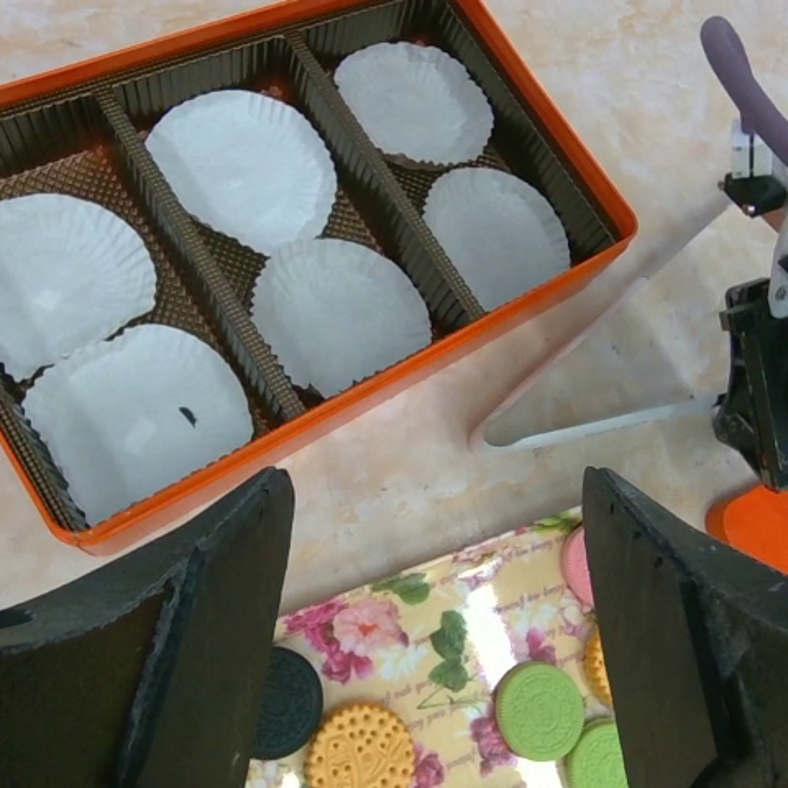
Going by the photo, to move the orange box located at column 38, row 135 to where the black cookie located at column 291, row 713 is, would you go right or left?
Right
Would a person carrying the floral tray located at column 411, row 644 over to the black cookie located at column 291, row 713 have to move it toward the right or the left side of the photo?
Left
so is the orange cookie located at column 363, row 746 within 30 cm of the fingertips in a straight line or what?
Yes
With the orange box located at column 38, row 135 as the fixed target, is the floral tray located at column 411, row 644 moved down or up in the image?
Up
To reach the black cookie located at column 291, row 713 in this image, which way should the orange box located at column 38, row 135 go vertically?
Down
